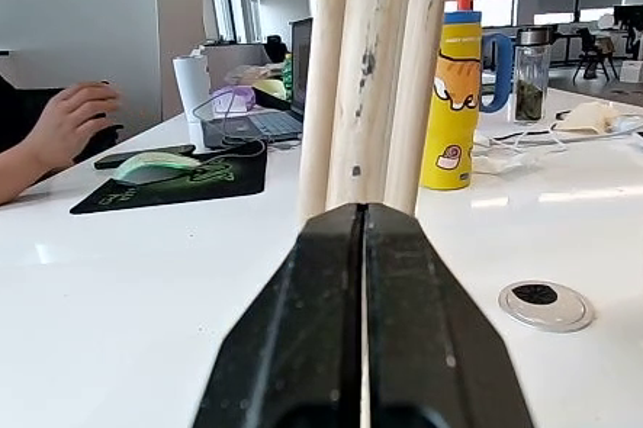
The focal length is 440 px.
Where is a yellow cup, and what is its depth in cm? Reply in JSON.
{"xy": [456, 105], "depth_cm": 51.2}
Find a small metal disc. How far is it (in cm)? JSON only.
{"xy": [546, 306], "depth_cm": 29.4}
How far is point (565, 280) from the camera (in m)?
0.330
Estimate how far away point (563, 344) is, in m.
0.263
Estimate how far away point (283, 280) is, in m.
0.069
